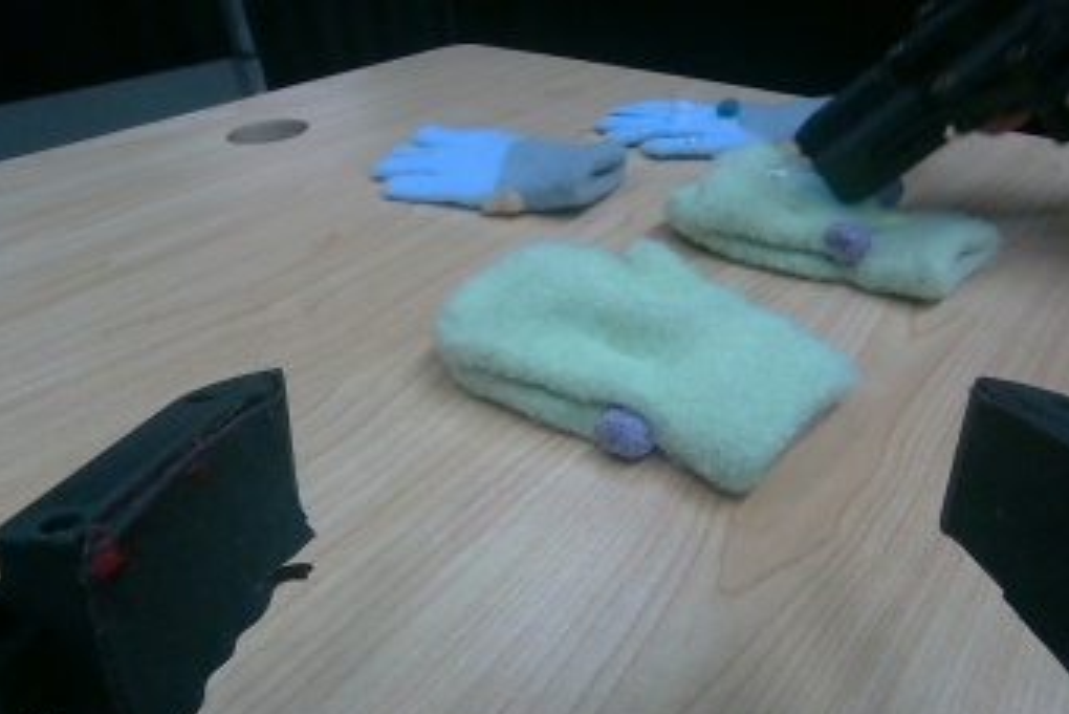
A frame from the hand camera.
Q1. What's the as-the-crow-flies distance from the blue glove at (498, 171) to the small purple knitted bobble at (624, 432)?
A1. About 19.0 cm apart.

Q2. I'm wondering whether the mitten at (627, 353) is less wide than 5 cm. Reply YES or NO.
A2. NO

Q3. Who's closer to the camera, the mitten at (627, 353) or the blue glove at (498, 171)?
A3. The mitten is the nearer one.

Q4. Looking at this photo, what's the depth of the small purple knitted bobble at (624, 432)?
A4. About 17.4 cm.

